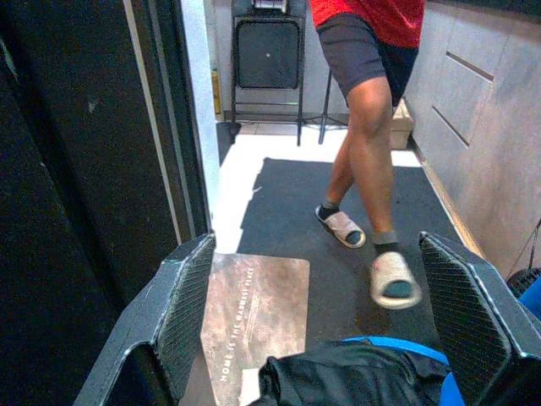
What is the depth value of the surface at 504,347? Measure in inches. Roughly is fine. 3 inches.
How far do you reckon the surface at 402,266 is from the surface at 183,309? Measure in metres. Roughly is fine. 1.03 metres.
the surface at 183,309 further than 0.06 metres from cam Yes.
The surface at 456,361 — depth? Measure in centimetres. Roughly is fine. 9 centimetres.
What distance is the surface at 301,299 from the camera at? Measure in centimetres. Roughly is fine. 104 centimetres.
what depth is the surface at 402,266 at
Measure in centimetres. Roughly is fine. 101 centimetres.
